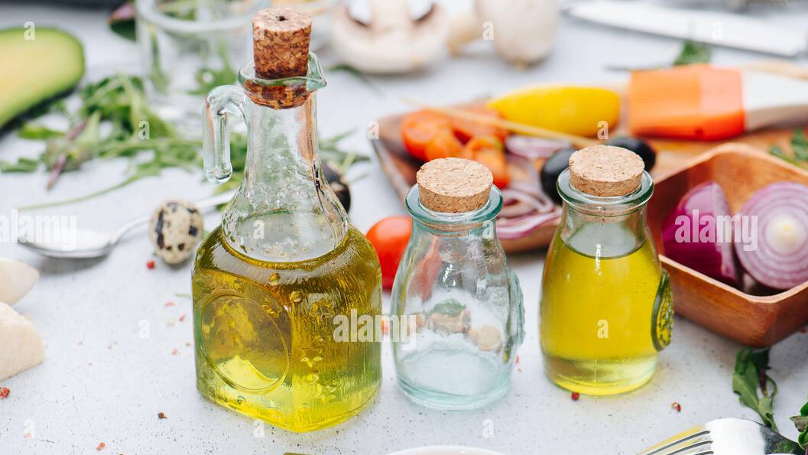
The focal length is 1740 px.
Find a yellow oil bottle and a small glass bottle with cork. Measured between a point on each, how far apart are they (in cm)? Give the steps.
Yellow oil bottle: at (604, 278), depth ≈ 75.7 cm
Small glass bottle with cork: at (455, 293), depth ≈ 76.3 cm
Offset in the image plane ≈ 6.5 cm
Depth offset = 76.3 - 75.7 = 0.6 cm
Straight-line distance = √(offset in the image plane² + depth offset²) = √(6.5² + 0.6²) = 6.5 cm
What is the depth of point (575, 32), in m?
1.139
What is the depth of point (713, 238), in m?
0.809
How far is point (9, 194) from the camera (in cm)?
95.2
